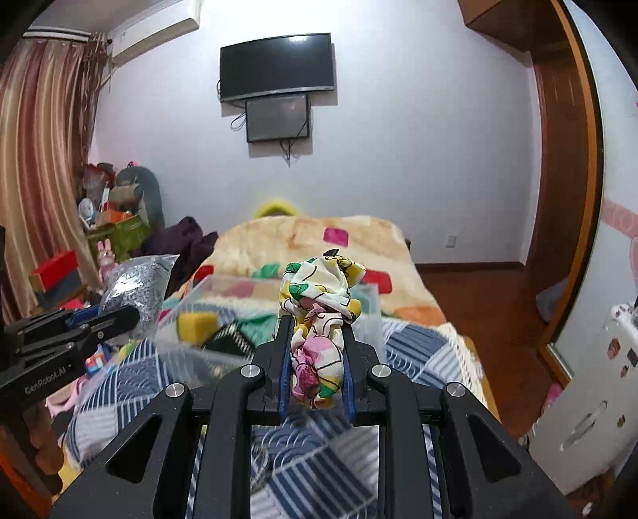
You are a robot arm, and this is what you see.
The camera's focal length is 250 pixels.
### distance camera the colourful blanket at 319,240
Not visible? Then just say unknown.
2.6 feet

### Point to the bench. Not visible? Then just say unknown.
unknown

